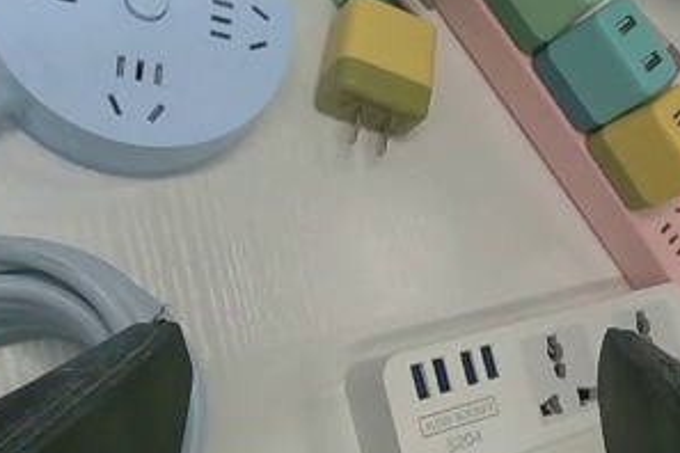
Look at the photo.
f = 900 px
If claim one is that the yellow plug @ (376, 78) is narrower than the round blue socket and claim two is that the yellow plug is wider than the round blue socket, which is mistaken, claim one or claim two?
Answer: claim two
Which side of the frame should the arm head for if it wants to avoid the white power strip: right or left?
Answer: left
If only a small saucer is free to put one down on, which would fit on it less easily, the round blue socket or the yellow plug?
Answer: the round blue socket
If columns are counted from the image's right edge, is the yellow plug's column number minus the round blue socket's positive or negative?
Answer: negative
After img = np.flipud(img), which side of the white power strip is the round blue socket on, left or right?
Answer: left
